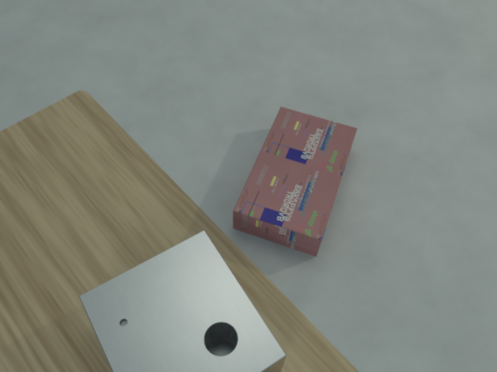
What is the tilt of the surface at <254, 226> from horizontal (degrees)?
about 90 degrees
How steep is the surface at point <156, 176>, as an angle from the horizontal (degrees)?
about 0 degrees
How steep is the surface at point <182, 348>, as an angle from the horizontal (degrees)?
about 0 degrees
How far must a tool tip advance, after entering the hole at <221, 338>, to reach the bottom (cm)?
about 4 centimeters
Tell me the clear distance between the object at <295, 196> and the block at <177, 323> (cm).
about 4 centimeters
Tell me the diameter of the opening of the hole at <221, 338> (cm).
about 2 centimeters
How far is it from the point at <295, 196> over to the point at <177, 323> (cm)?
about 14 centimeters
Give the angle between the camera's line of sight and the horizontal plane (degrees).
about 56 degrees
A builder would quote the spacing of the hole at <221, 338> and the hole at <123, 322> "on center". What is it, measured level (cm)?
about 7 centimeters
